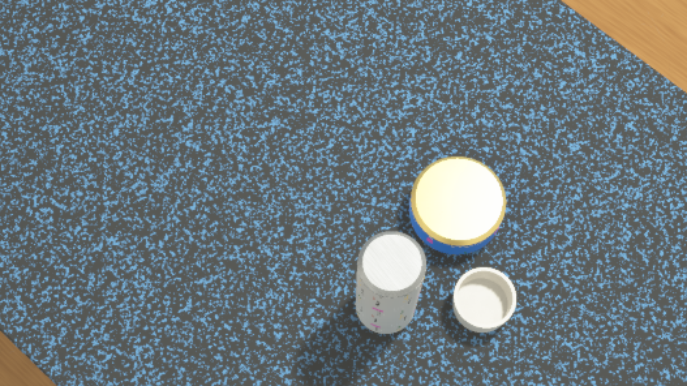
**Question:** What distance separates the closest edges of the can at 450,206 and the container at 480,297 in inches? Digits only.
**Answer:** 0.8

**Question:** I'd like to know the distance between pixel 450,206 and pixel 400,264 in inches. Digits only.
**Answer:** 5.5

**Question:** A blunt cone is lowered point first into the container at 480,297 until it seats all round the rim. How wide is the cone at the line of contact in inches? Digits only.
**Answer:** 1.9

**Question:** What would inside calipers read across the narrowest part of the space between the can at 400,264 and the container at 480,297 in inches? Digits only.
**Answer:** 1.3

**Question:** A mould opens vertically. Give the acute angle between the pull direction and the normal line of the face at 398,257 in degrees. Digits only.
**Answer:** 0

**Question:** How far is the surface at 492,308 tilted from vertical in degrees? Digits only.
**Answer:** 90

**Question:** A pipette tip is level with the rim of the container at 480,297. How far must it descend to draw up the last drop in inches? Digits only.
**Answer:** 0.8

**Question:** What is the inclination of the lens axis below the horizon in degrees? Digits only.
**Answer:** 69

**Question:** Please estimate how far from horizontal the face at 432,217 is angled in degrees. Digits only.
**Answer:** 0

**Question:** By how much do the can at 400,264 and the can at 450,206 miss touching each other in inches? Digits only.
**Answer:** 1.6

